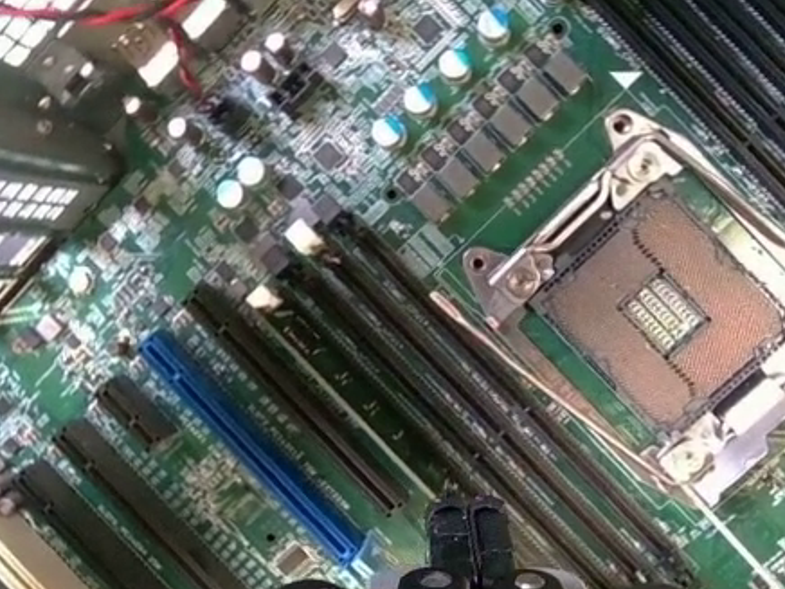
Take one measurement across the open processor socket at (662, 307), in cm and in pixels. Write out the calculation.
Real size ≈ 8.4 cm
Endpoints: (564, 207), (777, 423)
Size in the image = √((777 - 564)² + (423 - 207)²) = 303 px
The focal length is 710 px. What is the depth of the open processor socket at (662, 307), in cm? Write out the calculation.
Depth = focal length · real size / size in the image = 710 · 8.4 / 303 = 19.7 cm
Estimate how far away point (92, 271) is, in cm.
22.2
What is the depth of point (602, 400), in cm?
20.7
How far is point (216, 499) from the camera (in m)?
0.225
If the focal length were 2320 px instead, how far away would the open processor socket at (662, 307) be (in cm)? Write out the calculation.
Depth = focal length · real size / size in the image = 2320 · 8.4 / 303 = 64.3 cm
